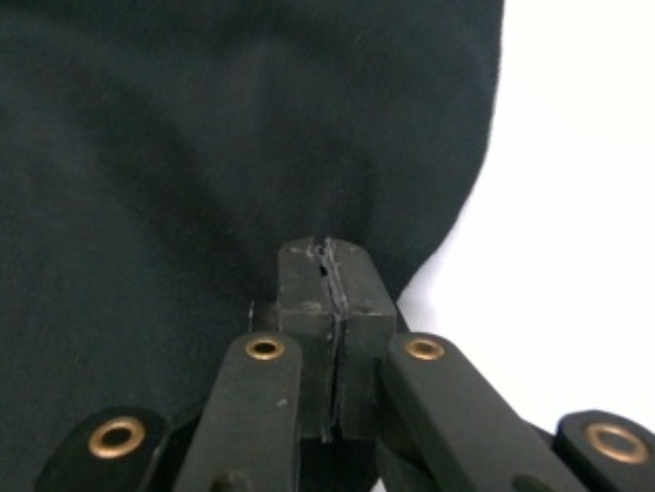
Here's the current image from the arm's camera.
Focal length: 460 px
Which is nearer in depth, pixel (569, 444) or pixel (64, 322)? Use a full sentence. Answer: Of pixel (569, 444) and pixel (64, 322), nearest the camera position is pixel (569, 444).
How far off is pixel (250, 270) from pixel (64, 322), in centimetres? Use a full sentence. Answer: The distance of pixel (64, 322) from pixel (250, 270) is about 7.4 cm.
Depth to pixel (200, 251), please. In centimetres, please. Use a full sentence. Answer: The image puts pixel (200, 251) at a depth of 16.8 cm.
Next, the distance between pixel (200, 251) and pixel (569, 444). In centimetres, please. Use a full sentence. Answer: Pixel (200, 251) and pixel (569, 444) are 13.5 cm apart.
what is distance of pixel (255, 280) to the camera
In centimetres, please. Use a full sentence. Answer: The distance between the lens and pixel (255, 280) is 16.2 cm.
